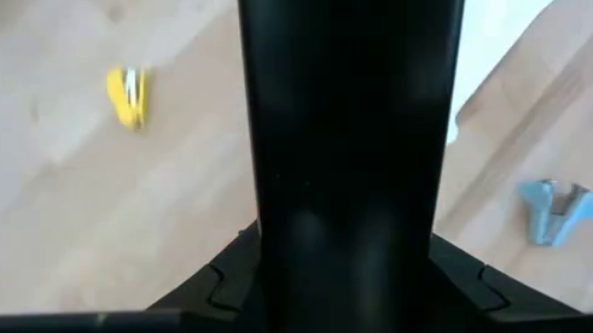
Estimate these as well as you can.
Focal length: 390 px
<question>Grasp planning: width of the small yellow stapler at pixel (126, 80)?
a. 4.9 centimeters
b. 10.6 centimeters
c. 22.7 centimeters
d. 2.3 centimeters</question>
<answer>d. 2.3 centimeters</answer>
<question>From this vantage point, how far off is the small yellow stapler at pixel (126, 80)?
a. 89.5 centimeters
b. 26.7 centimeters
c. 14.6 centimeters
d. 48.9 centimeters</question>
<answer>b. 26.7 centimeters</answer>
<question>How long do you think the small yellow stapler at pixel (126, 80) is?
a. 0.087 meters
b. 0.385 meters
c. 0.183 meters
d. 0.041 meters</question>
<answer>d. 0.041 meters</answer>
